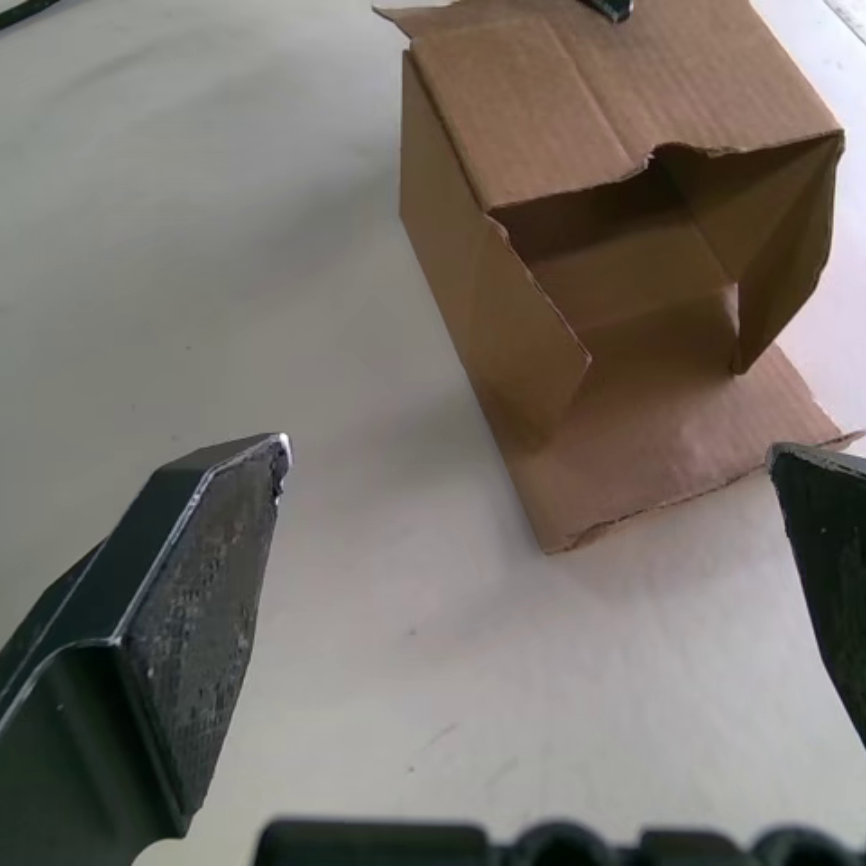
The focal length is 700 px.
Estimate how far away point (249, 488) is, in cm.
8.5
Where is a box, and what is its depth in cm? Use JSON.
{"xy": [571, 121], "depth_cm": 17.4}
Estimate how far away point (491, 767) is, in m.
0.156
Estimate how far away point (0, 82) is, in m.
0.254
